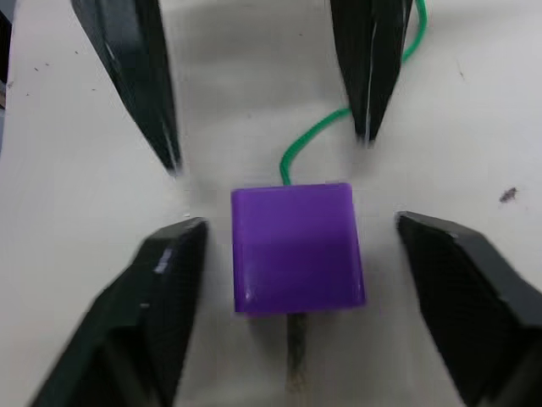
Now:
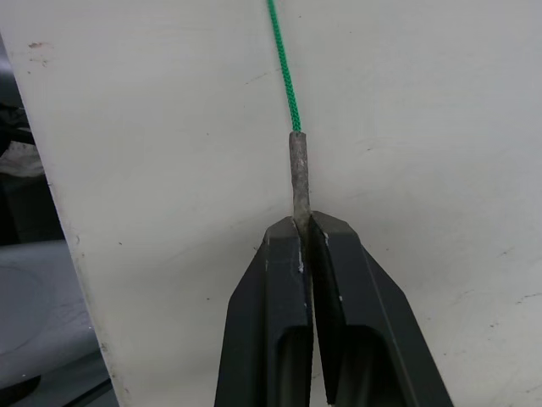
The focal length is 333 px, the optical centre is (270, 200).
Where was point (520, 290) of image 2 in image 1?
out of view
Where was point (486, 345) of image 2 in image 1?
out of view
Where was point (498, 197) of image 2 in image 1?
out of view
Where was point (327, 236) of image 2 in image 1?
on the gripper
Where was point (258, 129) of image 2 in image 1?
out of view
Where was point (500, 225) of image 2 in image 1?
out of view
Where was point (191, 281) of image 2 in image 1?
out of view
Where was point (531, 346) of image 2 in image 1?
out of view
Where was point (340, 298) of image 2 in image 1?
on the gripper
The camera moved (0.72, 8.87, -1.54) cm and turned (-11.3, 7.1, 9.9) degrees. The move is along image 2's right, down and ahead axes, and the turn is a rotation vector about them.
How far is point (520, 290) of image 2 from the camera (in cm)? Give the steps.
In image 1: out of view, so can't triangulate
Depth by eye ≈ 10.5 cm
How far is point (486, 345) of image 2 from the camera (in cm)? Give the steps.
In image 1: out of view, so can't triangulate
Depth by eye ≈ 10.1 cm
